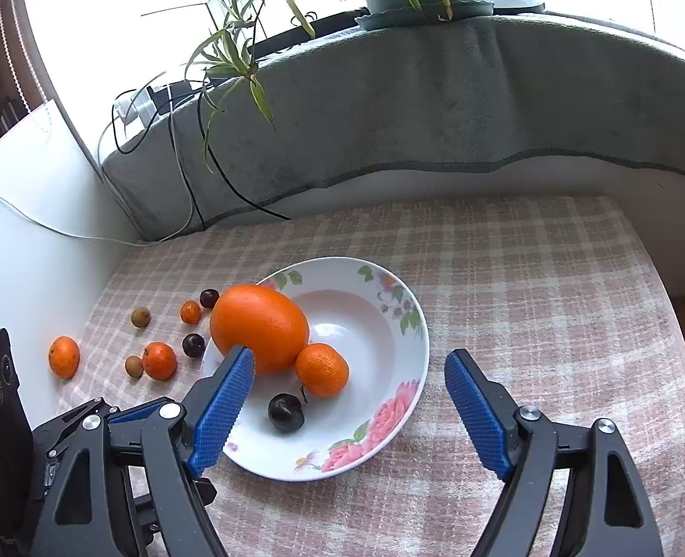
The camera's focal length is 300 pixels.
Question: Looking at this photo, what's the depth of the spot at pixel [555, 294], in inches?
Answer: roughly 7.7 in

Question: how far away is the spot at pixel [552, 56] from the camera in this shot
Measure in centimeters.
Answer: roughly 16.1 cm

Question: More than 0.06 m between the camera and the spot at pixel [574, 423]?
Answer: yes

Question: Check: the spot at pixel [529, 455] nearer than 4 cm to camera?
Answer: no

